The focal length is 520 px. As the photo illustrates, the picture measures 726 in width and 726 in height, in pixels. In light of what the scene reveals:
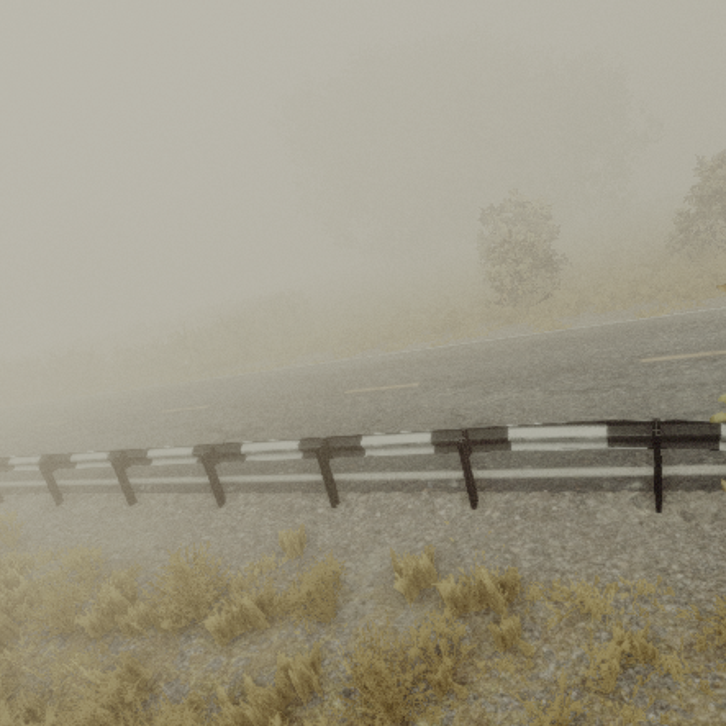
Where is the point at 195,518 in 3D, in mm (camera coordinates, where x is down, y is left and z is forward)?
(2327, 2465, 7807)

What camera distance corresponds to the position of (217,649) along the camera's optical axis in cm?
487

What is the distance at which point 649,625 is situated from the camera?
11.8 ft

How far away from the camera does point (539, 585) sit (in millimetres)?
4542

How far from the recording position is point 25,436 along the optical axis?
1569 cm

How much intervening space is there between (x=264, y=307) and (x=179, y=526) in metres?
20.8

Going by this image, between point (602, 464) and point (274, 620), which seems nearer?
point (274, 620)

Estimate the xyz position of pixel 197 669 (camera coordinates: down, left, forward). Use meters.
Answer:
(2.78, 1.49, 4.70)

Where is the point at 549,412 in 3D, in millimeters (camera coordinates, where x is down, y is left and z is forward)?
(741, -2784, 7636)

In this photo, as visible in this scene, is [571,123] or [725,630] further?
[571,123]

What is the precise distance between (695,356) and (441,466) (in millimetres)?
4694

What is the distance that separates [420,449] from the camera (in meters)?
6.48

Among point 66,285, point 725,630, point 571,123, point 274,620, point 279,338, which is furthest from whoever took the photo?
point 66,285

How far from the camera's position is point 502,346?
12.2 metres

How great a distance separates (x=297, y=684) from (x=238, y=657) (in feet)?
3.07

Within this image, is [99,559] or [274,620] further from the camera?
[99,559]

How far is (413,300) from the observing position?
23.3m

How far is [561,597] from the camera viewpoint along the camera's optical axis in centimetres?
425

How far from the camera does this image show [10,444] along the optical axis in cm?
1513

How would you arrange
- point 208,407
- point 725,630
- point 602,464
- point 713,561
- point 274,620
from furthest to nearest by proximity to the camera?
point 208,407
point 602,464
point 274,620
point 713,561
point 725,630
